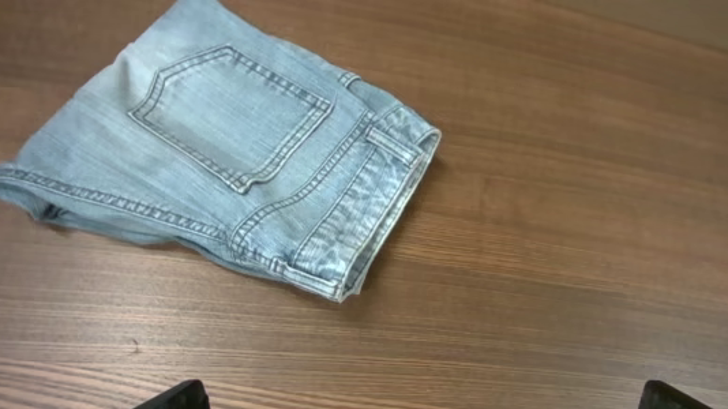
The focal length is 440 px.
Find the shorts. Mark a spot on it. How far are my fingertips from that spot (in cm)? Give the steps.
Where the fingertips would meet: at (423, 403), depth ≈ 9.5 cm
Shorts: at (225, 149), depth ≈ 36.1 cm
Ahead = object depth − fingertip depth = 36.1 − 9.5 = 26.6 cm
Right of the fingertips ≈ -16.5 cm
Down from the fingertips ≈ -11.4 cm
Straight-line distance = √(ahead² + right² + down²) = √(26.6² + (-16.5)² + (-11.4)²) = 33.3 cm
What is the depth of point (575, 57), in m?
0.535
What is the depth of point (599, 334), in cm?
40.2
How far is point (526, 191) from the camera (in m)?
0.445
